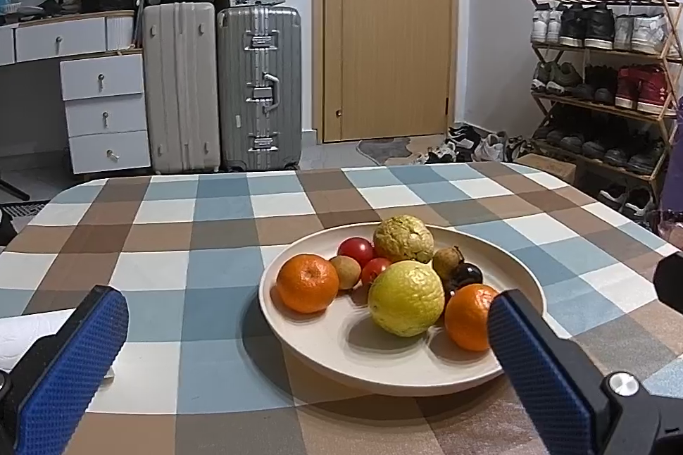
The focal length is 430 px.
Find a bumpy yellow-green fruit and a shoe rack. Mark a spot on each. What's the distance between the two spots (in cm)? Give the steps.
Bumpy yellow-green fruit: at (403, 239), depth ≈ 36.0 cm
Shoe rack: at (604, 75), depth ≈ 159.5 cm
Offset across the image ≈ 133.7 cm
Depth offset = 159.5 - 36.0 = 123.5 cm
Total distance = √(offset across the image² + depth offset²) = √(133.7² + 123.5²) = 182.0 cm
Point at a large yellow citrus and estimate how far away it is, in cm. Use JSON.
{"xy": [407, 298], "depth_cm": 27.3}
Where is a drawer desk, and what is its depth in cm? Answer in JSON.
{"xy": [76, 89], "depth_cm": 166.3}
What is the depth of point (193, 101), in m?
1.889
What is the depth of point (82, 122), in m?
1.745
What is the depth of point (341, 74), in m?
2.695
